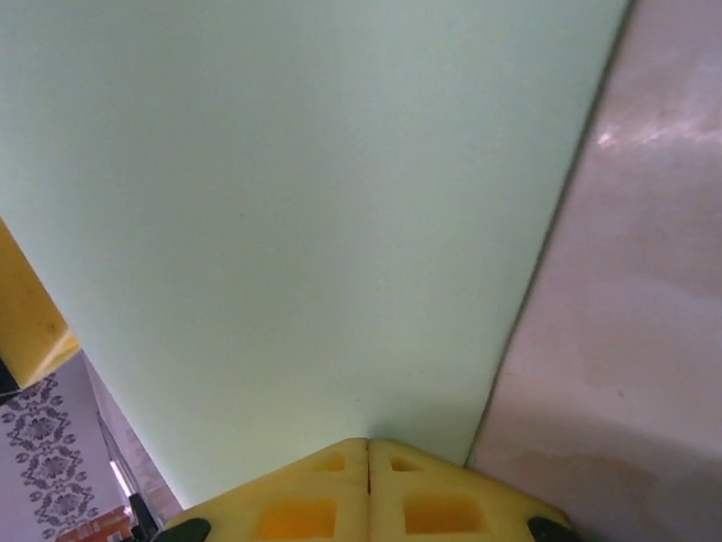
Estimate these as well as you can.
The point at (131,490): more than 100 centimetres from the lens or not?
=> no
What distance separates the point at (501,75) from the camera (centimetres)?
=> 5.1 centimetres
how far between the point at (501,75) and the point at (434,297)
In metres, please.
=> 0.029 metres
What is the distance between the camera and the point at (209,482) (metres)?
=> 0.133 metres
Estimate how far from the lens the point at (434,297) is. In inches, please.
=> 2.7 inches
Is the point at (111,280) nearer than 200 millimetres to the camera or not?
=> yes
